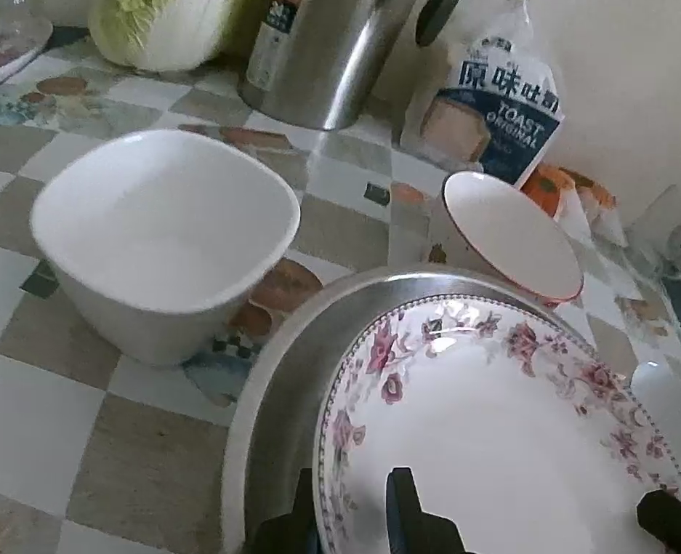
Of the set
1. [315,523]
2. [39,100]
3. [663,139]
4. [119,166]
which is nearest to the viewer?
[315,523]

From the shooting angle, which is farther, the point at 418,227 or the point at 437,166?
the point at 437,166

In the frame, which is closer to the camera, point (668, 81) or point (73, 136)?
point (73, 136)

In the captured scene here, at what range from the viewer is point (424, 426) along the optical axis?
0.155 meters

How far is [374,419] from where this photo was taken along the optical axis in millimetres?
145

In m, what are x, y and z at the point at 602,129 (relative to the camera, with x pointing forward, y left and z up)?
(0.483, -0.329, 0.208)

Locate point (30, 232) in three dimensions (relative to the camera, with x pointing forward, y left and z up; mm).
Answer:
(219, 183, 36)

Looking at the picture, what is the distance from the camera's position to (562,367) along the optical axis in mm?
188

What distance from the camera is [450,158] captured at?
423mm

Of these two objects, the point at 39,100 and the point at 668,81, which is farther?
the point at 668,81

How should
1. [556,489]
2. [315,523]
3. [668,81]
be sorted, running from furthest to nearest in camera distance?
[668,81]
[556,489]
[315,523]

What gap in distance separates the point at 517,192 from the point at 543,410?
0.187 m

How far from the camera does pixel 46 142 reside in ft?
0.896

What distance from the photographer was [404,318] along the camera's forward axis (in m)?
0.159

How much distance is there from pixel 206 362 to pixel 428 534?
152mm

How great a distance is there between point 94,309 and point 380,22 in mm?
328

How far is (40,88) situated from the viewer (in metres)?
0.317

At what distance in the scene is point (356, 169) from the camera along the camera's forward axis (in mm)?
373

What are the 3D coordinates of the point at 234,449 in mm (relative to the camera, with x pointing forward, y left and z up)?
(121, 32, -50)

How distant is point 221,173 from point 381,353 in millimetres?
131

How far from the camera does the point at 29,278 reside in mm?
200

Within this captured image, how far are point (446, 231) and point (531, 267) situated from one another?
0.299 feet

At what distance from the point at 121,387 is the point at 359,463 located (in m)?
0.119
